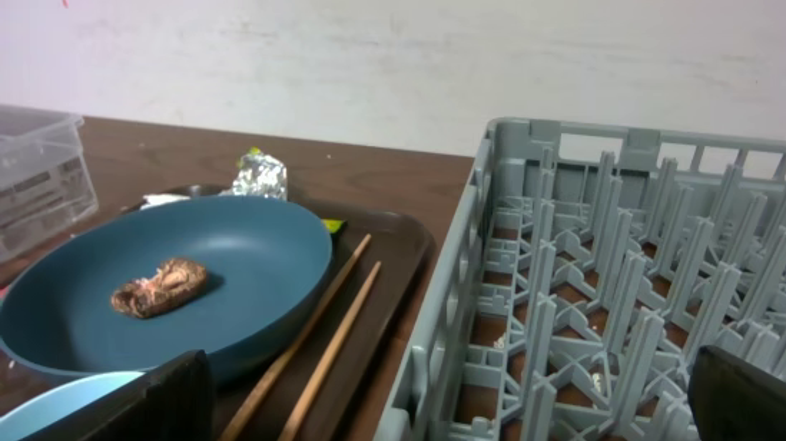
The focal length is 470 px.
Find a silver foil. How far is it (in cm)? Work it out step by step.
Location: (259, 179)
Edge pixels: (240, 171), (287, 176)
Size in the image = √((287 − 240)² + (176 − 171)²) = 47 px
Actual size ≈ 4.8 cm
Depth = focal length × actual size ÷ size in the image = 470 × 4.8 ÷ 47 = 48.0 cm
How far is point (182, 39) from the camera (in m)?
0.631
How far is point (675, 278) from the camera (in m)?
0.344
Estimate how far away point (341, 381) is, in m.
0.295
